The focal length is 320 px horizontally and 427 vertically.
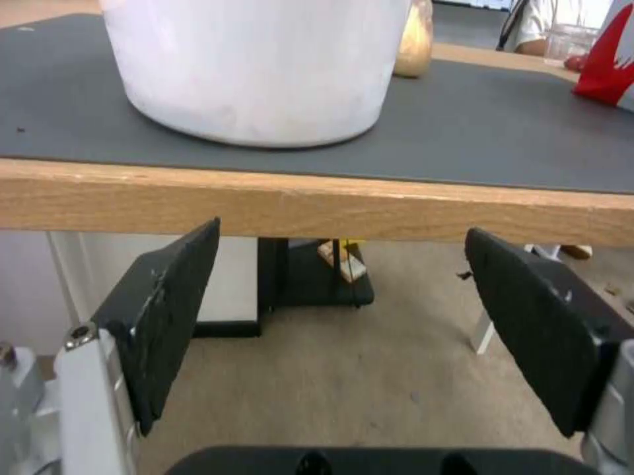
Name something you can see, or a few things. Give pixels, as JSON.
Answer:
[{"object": "small knotted clear bag", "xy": [415, 39]}]

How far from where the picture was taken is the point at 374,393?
102.0cm

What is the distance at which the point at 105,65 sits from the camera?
29.0 centimetres

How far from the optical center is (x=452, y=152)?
23.0cm

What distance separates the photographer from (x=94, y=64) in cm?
28.6

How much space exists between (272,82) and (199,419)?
91.4cm

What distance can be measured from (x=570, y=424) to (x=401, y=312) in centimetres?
124.8

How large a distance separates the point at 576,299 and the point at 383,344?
1130 millimetres

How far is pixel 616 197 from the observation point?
212 millimetres

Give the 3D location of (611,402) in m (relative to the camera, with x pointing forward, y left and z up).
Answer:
(0.074, -0.068, -0.028)

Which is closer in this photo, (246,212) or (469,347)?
(246,212)

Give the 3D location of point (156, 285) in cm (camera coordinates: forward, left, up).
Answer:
(8.7, 4.3, -1.0)

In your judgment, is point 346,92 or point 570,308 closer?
point 570,308

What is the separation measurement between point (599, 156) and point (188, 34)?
31.7 cm

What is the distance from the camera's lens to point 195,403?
94.2cm

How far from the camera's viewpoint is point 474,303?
1390 mm

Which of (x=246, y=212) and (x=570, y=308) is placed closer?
(x=570, y=308)

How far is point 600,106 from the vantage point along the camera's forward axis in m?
0.420
